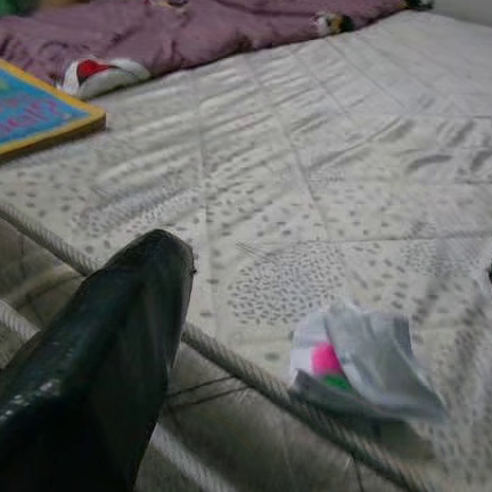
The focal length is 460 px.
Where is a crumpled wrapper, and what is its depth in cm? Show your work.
Location: (365, 361)
Endpoints: (360, 415), (379, 312)
Size in the image = √((379 - 360)² + (415 - 312)²) = 105 px
Physical size ≈ 5.5 cm
Depth = focal length · physical size / size in the image = 460 · 5.5 / 105 = 24.1 cm
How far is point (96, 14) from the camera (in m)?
0.855
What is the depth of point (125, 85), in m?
0.629
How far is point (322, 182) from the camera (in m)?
0.462
